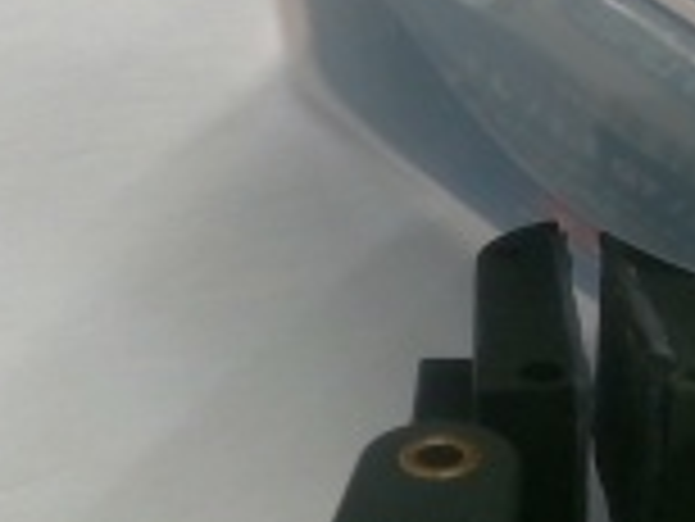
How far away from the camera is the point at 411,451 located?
0.254ft

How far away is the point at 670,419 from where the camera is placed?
0.079 meters

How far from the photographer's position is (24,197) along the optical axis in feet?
0.449

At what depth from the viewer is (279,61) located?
147mm

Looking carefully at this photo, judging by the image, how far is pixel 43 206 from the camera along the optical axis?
0.446 feet

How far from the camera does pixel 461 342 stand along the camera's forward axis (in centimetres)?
12.5

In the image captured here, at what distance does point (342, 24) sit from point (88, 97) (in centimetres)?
3.6

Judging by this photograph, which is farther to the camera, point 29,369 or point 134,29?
point 134,29

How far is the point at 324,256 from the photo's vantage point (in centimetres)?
13.2

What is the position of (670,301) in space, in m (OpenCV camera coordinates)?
(0.031, 0.004, 0.092)

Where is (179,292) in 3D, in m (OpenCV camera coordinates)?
(-0.021, 0.004, 0.130)

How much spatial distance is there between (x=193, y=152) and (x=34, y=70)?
0.083ft

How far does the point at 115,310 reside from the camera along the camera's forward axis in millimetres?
129

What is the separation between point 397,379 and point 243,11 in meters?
0.061

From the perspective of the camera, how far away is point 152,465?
4.70 inches

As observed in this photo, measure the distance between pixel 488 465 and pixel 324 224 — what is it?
0.212 ft

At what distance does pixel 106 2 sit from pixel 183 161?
0.097 feet

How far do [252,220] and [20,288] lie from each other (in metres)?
0.029

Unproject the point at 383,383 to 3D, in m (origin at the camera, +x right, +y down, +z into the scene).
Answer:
(0.005, 0.015, 0.124)

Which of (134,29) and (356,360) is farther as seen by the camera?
(134,29)
